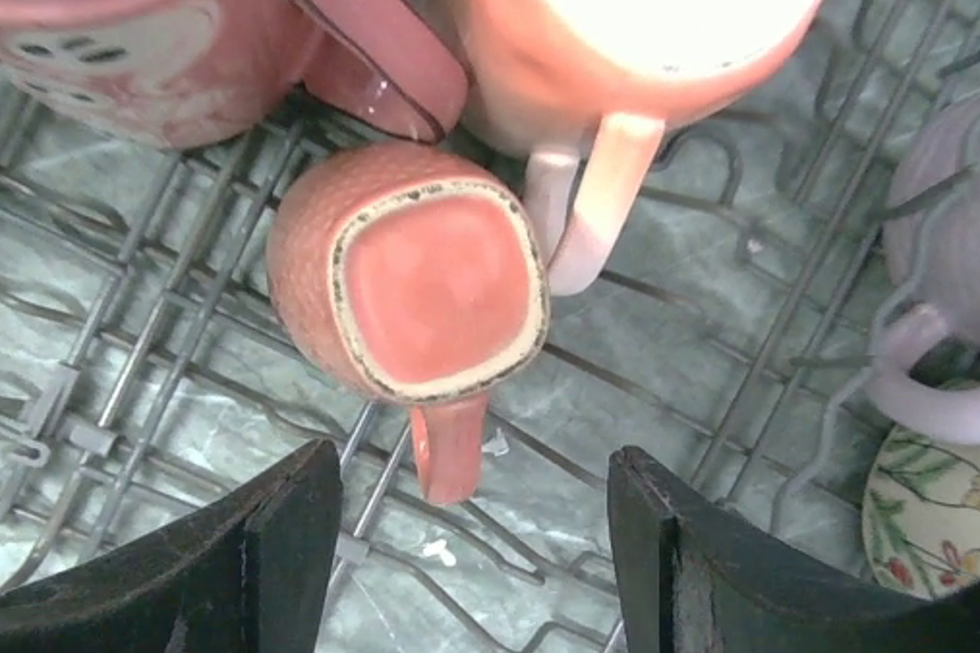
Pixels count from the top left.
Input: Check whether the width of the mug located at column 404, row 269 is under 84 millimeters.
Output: yes
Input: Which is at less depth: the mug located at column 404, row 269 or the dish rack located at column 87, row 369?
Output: mug
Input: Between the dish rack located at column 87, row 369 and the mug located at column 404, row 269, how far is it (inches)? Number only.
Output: 5.4
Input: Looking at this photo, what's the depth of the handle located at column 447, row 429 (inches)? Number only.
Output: 6.8
